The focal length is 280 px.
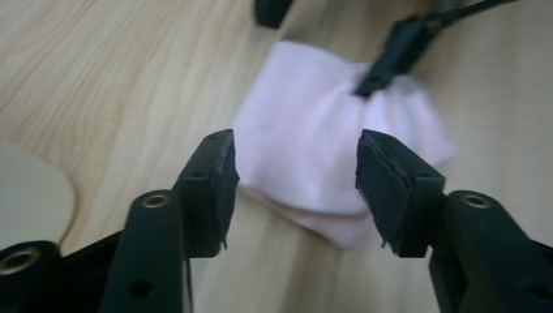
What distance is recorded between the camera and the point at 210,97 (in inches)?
6.39

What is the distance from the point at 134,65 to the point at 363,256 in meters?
0.17

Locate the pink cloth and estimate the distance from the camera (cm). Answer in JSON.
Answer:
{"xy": [326, 150], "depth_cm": 11.9}

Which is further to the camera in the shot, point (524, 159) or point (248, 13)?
point (248, 13)

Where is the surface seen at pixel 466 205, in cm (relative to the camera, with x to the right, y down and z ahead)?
(4.5, 1.1, 6.6)

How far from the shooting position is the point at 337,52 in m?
0.17

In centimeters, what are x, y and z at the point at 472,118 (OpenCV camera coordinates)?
(10.0, -2.0, 14.4)

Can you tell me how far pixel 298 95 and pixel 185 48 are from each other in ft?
0.30

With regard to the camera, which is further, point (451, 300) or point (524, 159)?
point (524, 159)

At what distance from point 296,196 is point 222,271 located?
46 mm

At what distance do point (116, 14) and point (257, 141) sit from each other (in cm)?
16.1

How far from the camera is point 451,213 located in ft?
0.21

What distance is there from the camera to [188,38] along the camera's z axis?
0.18 meters

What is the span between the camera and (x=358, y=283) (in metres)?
0.12

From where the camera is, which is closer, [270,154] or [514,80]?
[270,154]

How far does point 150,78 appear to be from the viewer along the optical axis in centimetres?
17.2

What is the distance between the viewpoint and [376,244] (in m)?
0.12

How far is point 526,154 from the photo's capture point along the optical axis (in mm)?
134
